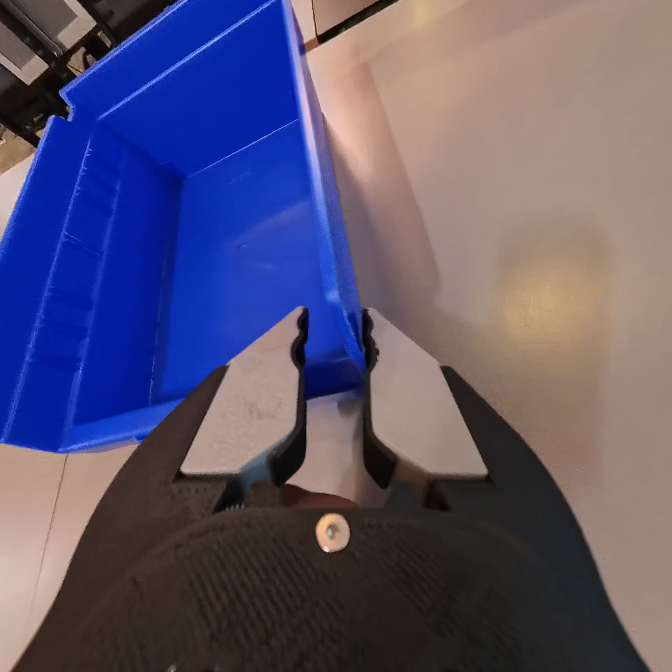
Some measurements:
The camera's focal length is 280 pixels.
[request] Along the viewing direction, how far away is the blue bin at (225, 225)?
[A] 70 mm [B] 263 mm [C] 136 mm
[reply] [B] 263 mm
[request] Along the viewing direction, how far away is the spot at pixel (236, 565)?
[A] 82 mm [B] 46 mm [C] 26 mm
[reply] [B] 46 mm
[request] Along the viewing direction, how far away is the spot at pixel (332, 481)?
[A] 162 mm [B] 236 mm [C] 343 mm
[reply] [A] 162 mm
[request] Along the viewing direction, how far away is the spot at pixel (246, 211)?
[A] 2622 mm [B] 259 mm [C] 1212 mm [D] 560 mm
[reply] [B] 259 mm
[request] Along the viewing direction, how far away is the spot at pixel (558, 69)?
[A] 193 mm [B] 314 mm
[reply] [A] 193 mm
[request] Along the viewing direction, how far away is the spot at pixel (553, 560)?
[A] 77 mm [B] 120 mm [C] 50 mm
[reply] [C] 50 mm
